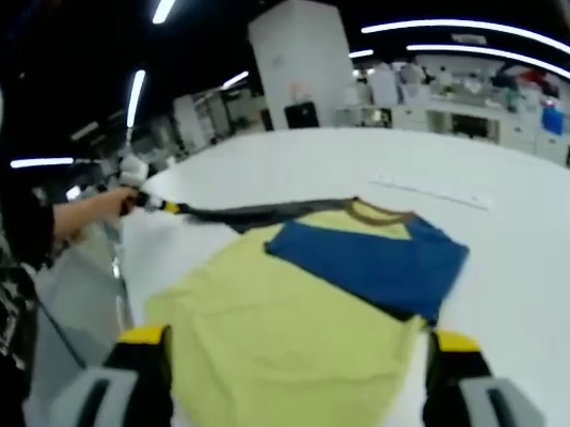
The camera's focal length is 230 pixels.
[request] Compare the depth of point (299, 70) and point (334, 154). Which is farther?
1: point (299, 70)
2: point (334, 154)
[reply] 1
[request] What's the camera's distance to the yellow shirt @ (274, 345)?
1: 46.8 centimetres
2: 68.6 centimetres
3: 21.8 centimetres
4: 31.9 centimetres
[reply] 3
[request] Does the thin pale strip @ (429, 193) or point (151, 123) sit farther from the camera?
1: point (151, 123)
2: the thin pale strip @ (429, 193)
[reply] 1
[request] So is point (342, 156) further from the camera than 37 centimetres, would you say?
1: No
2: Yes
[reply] 2
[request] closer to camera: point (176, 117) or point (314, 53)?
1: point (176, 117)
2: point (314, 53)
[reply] 2
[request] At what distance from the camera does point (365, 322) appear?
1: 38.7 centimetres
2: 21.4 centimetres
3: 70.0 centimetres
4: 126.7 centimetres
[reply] 2
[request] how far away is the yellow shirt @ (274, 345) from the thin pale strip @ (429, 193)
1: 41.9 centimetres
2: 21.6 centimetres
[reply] 1
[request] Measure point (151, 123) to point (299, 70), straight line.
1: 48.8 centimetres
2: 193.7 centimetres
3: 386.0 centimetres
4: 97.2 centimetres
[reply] 3
